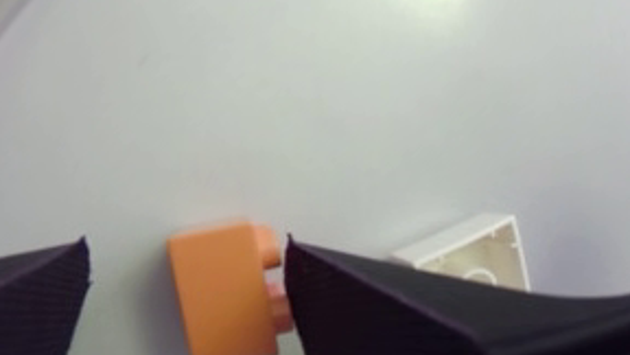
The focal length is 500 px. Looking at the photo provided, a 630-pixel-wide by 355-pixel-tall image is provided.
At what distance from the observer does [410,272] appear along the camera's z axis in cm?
8.1

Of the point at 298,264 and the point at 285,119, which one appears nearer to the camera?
the point at 298,264

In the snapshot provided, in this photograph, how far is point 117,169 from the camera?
0.130 meters

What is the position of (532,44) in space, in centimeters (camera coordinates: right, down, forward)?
(7.6, -4.1, 15.4)

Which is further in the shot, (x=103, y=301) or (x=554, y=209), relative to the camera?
(x=554, y=209)

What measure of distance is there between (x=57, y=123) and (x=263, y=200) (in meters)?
0.063

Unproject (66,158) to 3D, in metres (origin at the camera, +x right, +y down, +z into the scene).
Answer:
(-0.069, -0.004, 0.127)

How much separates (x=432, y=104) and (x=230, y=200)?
0.066m

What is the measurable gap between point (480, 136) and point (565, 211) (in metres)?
0.043

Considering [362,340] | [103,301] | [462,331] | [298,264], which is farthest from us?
[103,301]

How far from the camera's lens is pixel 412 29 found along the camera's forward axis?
146 mm

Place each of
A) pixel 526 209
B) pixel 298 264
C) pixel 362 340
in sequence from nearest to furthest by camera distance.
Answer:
pixel 362 340
pixel 298 264
pixel 526 209

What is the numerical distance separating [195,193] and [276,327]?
0.043m

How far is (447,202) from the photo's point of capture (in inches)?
5.75

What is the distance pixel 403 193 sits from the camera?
14.4 cm

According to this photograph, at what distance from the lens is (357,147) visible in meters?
0.142

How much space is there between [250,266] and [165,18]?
74 millimetres

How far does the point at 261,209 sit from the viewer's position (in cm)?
13.7

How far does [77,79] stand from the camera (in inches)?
5.04

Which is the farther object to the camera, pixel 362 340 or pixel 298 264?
pixel 298 264

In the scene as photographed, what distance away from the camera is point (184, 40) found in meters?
0.134

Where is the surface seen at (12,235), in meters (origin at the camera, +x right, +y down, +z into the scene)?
(-0.086, 0.019, 0.124)

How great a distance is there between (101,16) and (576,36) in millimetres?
161
